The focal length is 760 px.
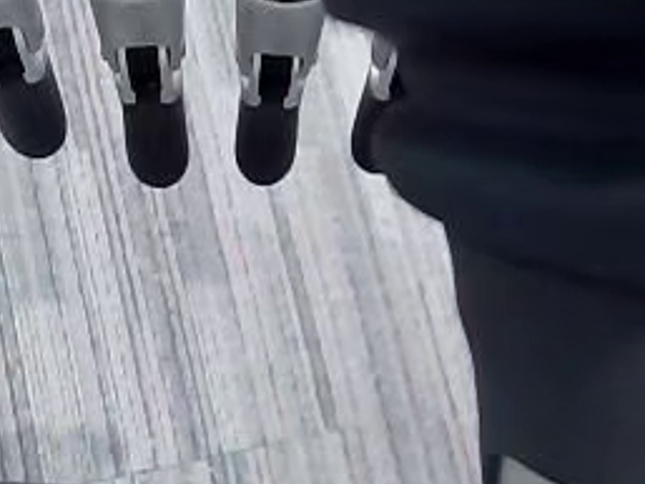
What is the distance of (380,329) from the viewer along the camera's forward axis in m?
0.50

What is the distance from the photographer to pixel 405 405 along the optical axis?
1.610ft

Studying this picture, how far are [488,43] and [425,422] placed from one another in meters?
0.47

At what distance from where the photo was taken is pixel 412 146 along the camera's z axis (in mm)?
58

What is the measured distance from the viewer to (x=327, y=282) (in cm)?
49.2

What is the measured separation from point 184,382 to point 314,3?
0.33 metres

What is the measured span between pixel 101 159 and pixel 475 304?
0.42 m

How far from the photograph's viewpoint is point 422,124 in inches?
2.24

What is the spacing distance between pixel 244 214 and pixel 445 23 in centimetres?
43.2

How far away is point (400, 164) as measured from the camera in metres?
0.06

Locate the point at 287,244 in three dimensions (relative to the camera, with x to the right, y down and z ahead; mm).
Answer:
(-24, 2, 487)

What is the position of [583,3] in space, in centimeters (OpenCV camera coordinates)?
(1.6, -1.4, 4.7)

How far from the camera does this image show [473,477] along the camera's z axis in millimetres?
500

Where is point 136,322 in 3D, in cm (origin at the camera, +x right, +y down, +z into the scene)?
(-10.8, 4.7, 43.1)

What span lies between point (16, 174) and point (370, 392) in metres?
0.25

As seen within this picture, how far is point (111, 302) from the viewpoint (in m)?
0.43

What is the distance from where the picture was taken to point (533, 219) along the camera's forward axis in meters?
0.05
